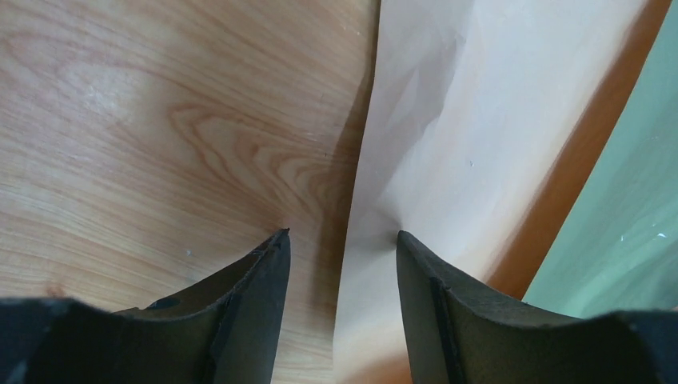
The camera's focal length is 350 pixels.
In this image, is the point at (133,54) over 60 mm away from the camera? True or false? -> true
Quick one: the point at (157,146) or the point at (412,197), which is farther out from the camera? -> The more distant is the point at (412,197).
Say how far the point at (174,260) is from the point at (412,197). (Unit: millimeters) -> About 104 mm apart.
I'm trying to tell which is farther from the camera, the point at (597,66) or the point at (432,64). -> The point at (597,66) is deeper.
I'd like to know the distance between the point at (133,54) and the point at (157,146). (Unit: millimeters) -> 29 mm
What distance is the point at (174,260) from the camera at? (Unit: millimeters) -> The point at (174,260) sits about 137 mm away.
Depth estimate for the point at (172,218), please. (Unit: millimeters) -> Estimated at 130 mm.
